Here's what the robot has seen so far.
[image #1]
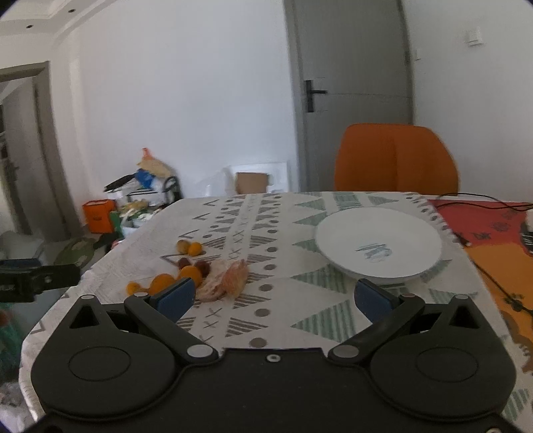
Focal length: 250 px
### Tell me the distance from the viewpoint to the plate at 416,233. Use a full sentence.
The distance between the lens and the plate at 416,233 is 1.2 feet.

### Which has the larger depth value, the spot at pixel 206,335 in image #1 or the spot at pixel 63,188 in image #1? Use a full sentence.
Comparing the spot at pixel 63,188 in image #1 and the spot at pixel 206,335 in image #1, the more distant object is the spot at pixel 63,188 in image #1.

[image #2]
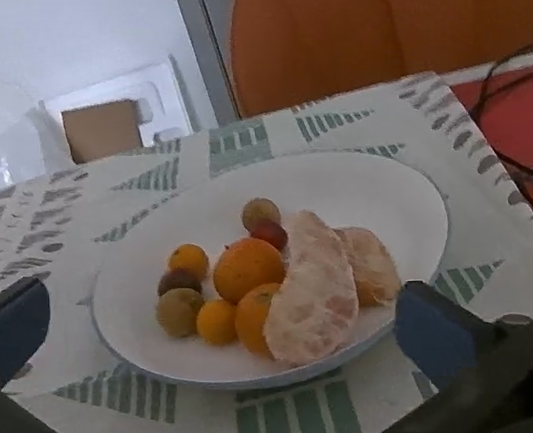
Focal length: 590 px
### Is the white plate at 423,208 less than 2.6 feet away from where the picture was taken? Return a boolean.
true

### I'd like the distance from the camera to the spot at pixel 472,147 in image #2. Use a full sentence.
From where the picture was taken, the spot at pixel 472,147 in image #2 is about 1.3 feet away.

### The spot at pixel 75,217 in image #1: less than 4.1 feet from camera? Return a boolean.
false

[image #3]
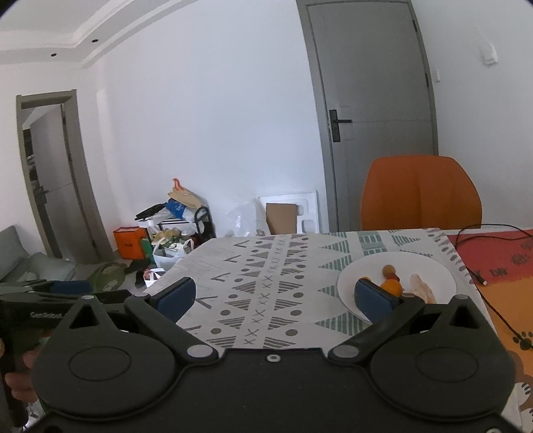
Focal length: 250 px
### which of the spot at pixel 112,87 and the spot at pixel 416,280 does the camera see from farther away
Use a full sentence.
Of the spot at pixel 112,87 and the spot at pixel 416,280, the one with the larger depth is the spot at pixel 112,87.

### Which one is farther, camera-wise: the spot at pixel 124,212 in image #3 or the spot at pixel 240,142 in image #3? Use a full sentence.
Given the spot at pixel 124,212 in image #3 and the spot at pixel 240,142 in image #3, the farther one from the lens is the spot at pixel 124,212 in image #3.

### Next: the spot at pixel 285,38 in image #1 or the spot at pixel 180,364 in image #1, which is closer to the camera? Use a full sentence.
The nearer to the camera, of the spot at pixel 285,38 in image #1 and the spot at pixel 180,364 in image #1, is the spot at pixel 180,364 in image #1.

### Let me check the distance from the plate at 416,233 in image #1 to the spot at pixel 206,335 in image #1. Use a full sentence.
In the real scene, the plate at 416,233 in image #1 and the spot at pixel 206,335 in image #1 are separated by 1.2 feet, point to point.

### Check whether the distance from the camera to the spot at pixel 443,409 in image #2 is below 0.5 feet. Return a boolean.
true

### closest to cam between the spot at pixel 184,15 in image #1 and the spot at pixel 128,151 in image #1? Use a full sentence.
Measured from the camera, the closer of the spot at pixel 184,15 in image #1 and the spot at pixel 128,151 in image #1 is the spot at pixel 184,15 in image #1.

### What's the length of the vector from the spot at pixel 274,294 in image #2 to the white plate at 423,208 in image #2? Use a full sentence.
Measured in 3D, the distance from the spot at pixel 274,294 in image #2 to the white plate at 423,208 in image #2 is 0.3 feet.

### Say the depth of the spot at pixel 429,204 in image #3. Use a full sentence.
The distance between the lens and the spot at pixel 429,204 in image #3 is 2.6 feet.

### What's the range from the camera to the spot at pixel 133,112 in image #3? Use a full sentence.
The estimated depth of the spot at pixel 133,112 in image #3 from the camera is 6.6 feet.

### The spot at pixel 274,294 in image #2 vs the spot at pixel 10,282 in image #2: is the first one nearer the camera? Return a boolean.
true

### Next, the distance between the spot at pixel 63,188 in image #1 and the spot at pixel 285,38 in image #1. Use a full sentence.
Going straight from the spot at pixel 63,188 in image #1 to the spot at pixel 285,38 in image #1 covers 8.6 feet.

